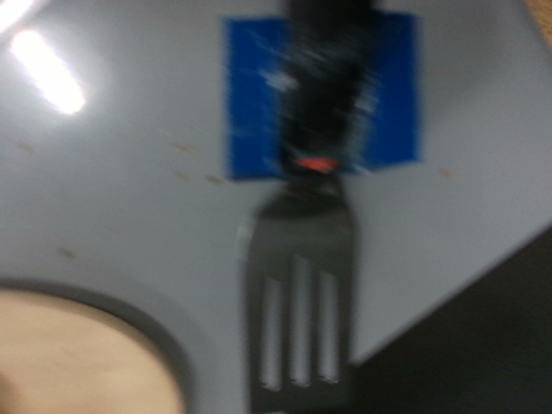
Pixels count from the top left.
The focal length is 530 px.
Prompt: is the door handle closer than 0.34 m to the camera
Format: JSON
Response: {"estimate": null}

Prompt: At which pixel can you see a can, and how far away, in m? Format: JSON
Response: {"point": null, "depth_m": null}

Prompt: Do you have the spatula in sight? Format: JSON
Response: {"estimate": true}

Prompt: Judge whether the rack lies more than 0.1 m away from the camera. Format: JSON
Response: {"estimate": null}

